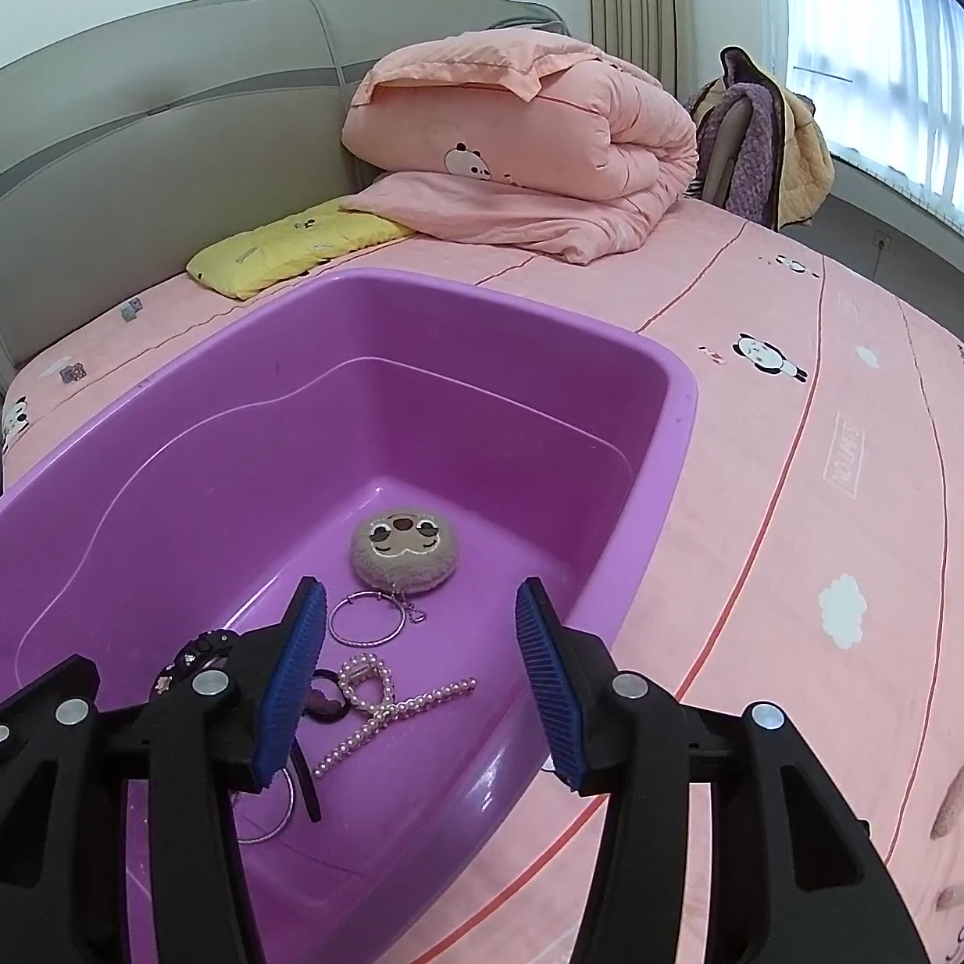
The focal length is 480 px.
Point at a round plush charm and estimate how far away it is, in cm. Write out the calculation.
Location: (405, 545)
Opposite edges: (350, 551), (458, 551)
Size in the image = 458 - 350 = 108 px
Physical size ≈ 7.7 cm
Depth = focal length × physical size / size in the image = 480 × 7.7 / 108 = 34.2 cm
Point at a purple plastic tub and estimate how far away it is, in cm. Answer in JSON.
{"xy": [105, 510], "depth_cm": 23.2}
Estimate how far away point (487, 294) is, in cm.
27.2
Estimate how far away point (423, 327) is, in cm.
30.9
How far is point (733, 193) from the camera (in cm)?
104.8
